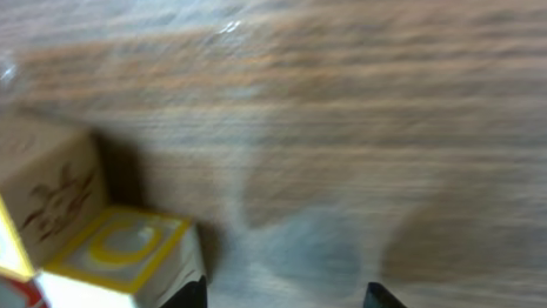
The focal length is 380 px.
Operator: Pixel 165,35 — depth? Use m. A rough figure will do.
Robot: About 0.08 metres.
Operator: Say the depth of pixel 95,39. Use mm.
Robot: 91 millimetres or so.
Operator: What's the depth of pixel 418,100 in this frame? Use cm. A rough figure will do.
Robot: Close to 7 centimetres.
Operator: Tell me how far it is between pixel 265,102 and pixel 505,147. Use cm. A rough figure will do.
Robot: approx 5 centimetres
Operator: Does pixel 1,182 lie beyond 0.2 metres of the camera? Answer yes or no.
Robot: No
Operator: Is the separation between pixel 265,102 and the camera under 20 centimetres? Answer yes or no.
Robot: Yes
